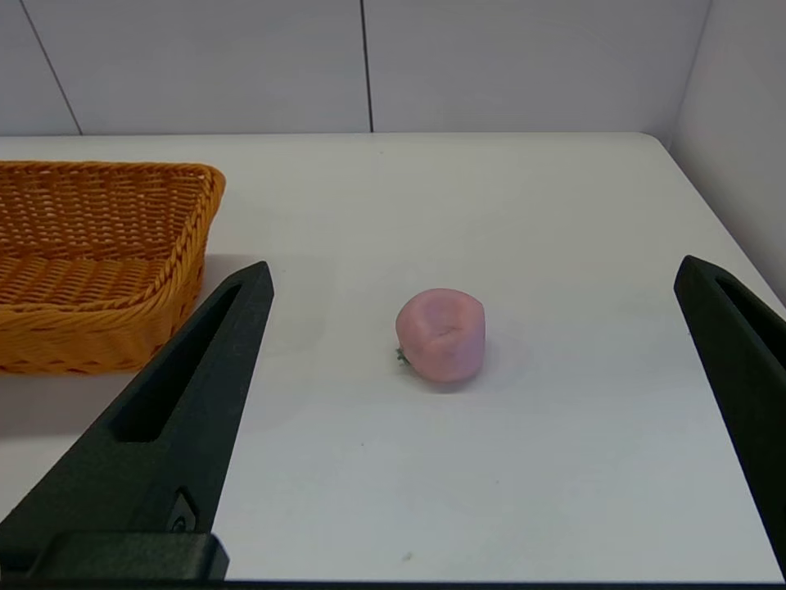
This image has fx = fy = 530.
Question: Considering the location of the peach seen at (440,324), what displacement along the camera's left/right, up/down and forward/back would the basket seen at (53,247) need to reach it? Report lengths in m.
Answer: right: 0.346 meters / down: 0.063 meters / back: 0.126 meters

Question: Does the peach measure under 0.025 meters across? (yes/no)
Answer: no

